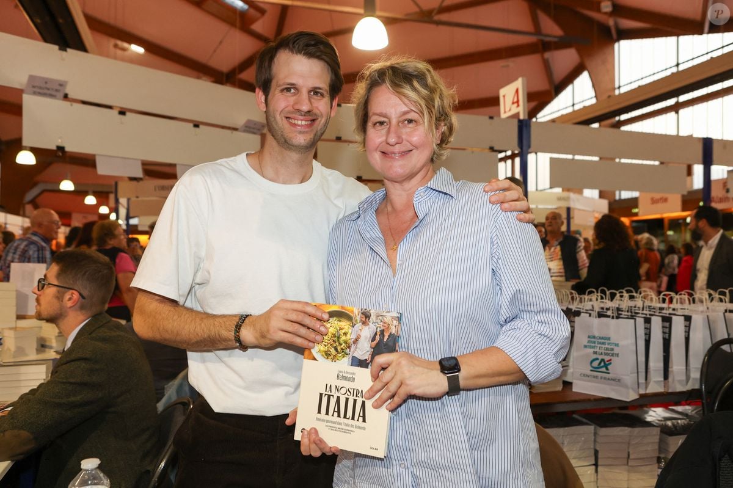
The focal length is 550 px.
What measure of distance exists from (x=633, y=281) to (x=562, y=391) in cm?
222

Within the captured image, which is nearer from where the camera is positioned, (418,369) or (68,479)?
(418,369)

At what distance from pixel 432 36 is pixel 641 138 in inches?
325

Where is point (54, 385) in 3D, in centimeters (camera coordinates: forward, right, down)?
(213, -120, 54)

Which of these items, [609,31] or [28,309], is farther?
[609,31]

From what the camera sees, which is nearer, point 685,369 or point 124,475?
point 124,475

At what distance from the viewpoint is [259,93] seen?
1.89 meters

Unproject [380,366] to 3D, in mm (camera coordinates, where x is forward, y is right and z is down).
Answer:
(1271, 32, 282)

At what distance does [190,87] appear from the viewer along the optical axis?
4.75 m

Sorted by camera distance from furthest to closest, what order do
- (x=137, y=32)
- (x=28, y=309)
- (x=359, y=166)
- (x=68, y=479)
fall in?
(x=137, y=32) → (x=359, y=166) → (x=28, y=309) → (x=68, y=479)

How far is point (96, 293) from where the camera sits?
2.72 meters

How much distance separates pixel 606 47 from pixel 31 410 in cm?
1652

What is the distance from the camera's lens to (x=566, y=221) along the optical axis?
37.9ft

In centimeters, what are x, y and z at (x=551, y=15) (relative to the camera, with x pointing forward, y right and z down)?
(1319, 442, -544)

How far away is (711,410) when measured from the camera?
2.79 m

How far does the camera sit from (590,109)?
988 centimetres

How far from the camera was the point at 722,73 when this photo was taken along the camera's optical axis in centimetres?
754

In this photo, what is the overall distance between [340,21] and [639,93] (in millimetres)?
6419

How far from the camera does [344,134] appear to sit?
549 centimetres

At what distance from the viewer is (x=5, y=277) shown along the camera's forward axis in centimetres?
541

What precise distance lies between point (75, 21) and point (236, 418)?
476 cm

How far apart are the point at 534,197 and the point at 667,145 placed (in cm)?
448

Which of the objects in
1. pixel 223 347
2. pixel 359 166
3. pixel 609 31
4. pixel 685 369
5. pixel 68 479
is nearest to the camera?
pixel 223 347
